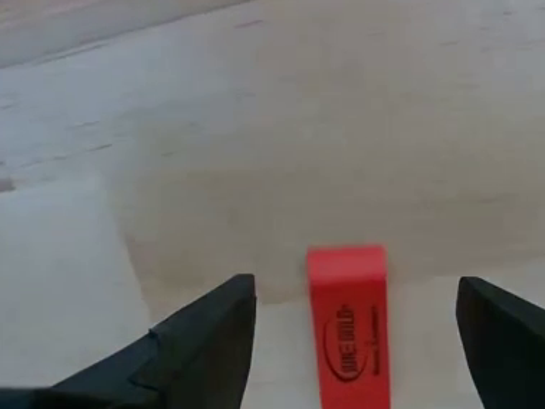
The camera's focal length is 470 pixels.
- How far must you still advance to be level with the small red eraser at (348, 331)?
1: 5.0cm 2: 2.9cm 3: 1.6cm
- 3
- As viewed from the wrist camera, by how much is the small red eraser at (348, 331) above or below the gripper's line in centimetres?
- Down by 2.0cm
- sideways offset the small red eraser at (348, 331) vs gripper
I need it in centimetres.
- Left by 0.3cm
